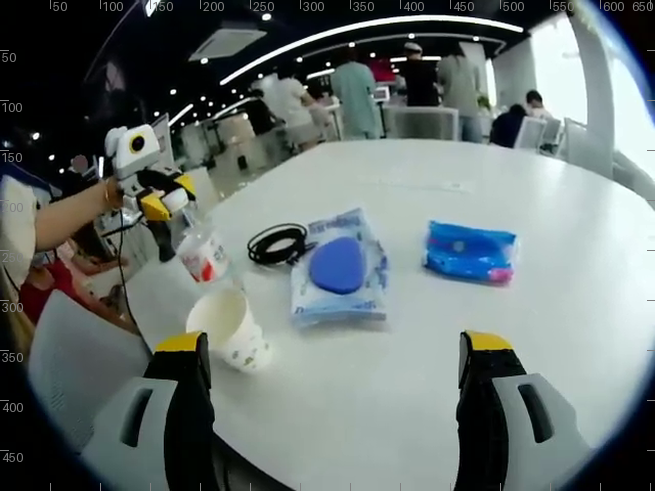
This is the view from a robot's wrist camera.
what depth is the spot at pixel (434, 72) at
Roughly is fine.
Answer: 164 cm.
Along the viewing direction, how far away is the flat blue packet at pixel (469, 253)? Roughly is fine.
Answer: 25 cm.
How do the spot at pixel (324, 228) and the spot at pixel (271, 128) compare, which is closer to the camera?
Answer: The spot at pixel (324, 228).
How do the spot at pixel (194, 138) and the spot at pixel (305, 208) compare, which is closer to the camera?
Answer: The spot at pixel (305, 208).
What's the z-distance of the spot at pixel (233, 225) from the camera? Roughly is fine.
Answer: 50 cm.
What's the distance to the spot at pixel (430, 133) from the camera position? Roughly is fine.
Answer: 111 cm.
